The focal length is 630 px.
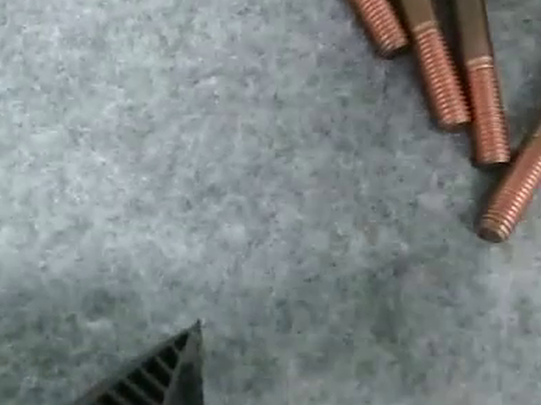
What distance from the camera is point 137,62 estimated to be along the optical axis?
0.573 feet

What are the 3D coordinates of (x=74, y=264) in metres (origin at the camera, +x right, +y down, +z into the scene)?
(-0.048, 0.015, 0.151)

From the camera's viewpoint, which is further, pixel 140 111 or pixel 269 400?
pixel 140 111

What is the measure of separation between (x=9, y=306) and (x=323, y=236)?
0.260ft

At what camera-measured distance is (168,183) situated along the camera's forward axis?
0.163 meters

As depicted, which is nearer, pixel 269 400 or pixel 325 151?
pixel 269 400

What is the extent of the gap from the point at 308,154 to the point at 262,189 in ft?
0.055

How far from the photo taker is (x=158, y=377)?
0.114 m

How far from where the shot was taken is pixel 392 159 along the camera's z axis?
176mm

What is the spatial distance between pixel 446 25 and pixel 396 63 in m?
0.019

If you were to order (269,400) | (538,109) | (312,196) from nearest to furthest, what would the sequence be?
(269,400)
(312,196)
(538,109)

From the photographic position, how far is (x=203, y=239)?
0.521 ft

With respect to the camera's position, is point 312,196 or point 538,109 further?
point 538,109

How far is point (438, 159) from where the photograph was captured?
178 mm

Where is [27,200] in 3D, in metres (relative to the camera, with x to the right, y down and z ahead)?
(-0.061, -0.001, 0.155)

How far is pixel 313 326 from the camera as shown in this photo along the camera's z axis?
155 millimetres

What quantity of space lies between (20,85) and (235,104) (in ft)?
0.188

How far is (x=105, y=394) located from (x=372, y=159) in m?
0.101

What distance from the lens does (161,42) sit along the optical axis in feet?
0.585

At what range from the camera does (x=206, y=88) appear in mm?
175

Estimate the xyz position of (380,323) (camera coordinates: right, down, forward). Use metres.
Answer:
(0.028, 0.030, 0.158)

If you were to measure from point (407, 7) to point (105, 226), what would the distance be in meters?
0.106

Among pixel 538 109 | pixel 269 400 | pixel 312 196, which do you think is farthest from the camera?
pixel 538 109
